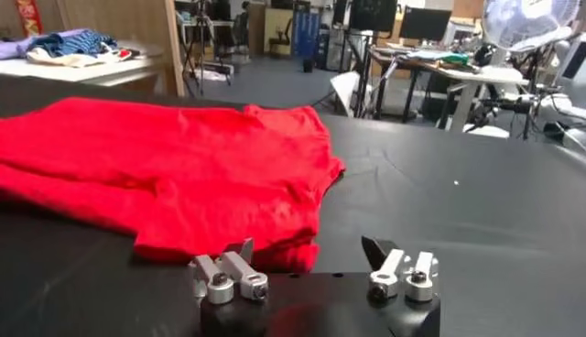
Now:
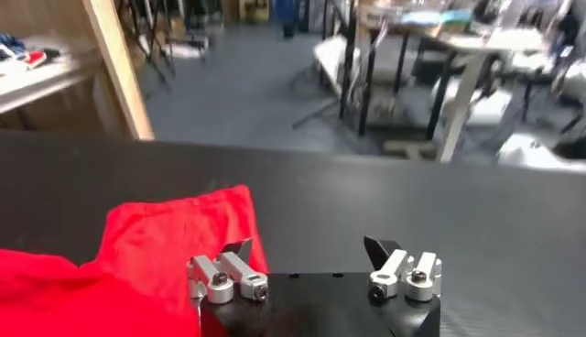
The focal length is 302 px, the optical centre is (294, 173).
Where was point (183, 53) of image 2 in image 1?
[211, 76]
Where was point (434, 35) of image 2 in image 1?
[435, 66]
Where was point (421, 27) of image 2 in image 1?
[426, 60]
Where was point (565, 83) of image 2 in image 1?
[540, 110]
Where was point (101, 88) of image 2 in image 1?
[161, 85]
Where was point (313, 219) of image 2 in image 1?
[333, 137]
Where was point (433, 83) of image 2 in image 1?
[437, 119]
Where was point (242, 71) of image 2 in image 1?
[263, 96]
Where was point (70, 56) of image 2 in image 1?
[146, 56]
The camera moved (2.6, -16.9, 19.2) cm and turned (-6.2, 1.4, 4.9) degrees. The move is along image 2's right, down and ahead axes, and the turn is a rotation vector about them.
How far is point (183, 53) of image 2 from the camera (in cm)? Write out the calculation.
Same point in image 1: (211, 76)
Lens distortion: small
Without the rotation = (211, 76) rotated by (6.2, -1.4, -4.9) degrees = (190, 46)
Parallax in x = 190 - 183 = 7 px, too small to triangulate
Depth by eye ~ 418.2 cm
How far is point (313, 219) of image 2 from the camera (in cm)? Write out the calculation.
Same point in image 1: (333, 137)
Lens distortion: small
Without the rotation = (333, 137) rotated by (6.2, -1.4, -4.9) degrees = (322, 101)
Parallax in y = 101 - 219 = -118 px
Pixels from centre = 101 - 173 = -72 px
Depth = (focal length * move down - pixels from centre * move ahead) / parallax = (302 * (-16.9) - (-72) * 19.2) / (-118) = (-5103.8 - (-1382.4)) / (-118) = -3721.4 / (-118) = 31.5 cm
